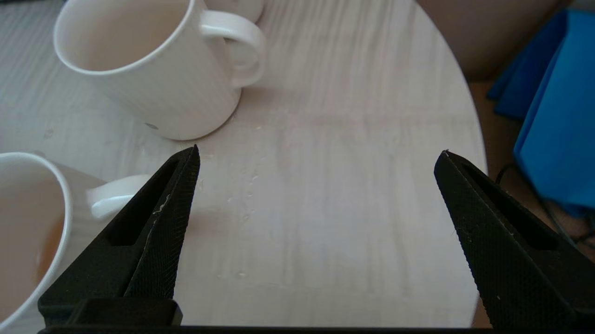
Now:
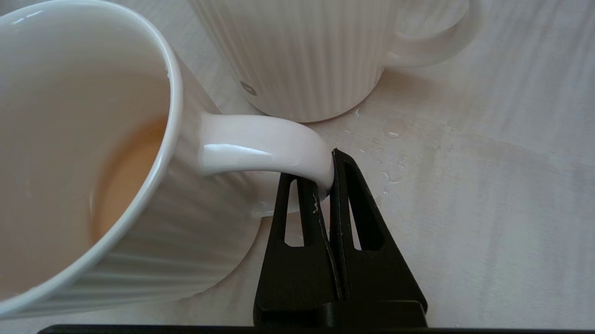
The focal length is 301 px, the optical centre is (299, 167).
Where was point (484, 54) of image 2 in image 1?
[303, 62]
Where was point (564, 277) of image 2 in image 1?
[368, 182]
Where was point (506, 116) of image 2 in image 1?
[322, 97]
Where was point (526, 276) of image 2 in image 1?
[348, 188]
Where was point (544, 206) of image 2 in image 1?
[351, 145]
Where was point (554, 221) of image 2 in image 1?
[358, 152]
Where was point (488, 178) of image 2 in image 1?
[318, 138]
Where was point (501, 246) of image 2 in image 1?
[331, 176]
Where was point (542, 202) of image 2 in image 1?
[350, 143]
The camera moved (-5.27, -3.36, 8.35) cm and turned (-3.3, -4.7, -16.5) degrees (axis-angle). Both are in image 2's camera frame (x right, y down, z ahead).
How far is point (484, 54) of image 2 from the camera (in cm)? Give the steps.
Same point in image 1: (303, 62)
Lens distortion: small
Without the rotation = (303, 62) rotated by (3.3, 4.7, 16.5) degrees = (361, 51)
Parallax in x = 361 - 484 = -123 px
Pixels from centre = 361 - 299 = 62 px
Depth = (focal length · move right - pixels from centre · move ahead) / parallax = (301 · (-5.27) - 62 · 8.35) / (-123) = (-1586.27 - 517.7) / (-123) = -2103.97 / (-123) = 17.1 cm
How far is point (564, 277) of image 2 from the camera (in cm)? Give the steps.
Same point in image 1: (368, 182)
Lens distortion: small
Without the rotation = (368, 182) rotated by (3.3, 4.7, 16.5) degrees = (389, 188)
Parallax in x = 389 - 564 = -175 px
Pixels from centre = 389 - 299 = 90 px
Depth = (focal length · move right - pixels from centre · move ahead) / parallax = (301 · (-5.27) - 90 · 8.35) / (-175) = (-1586.27 - 751.5) / (-175) = -2337.77 / (-175) = 13.4 cm
